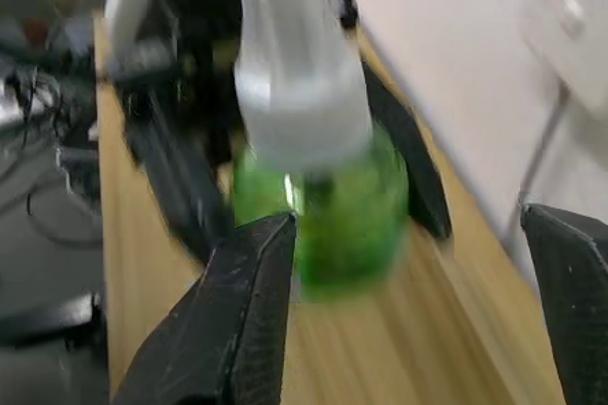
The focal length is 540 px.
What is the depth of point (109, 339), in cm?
31.5
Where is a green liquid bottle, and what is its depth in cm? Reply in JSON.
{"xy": [319, 161], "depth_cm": 11.7}
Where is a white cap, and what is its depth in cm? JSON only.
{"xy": [301, 85], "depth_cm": 10.6}
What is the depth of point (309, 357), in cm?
34.3
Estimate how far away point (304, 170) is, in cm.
11.8
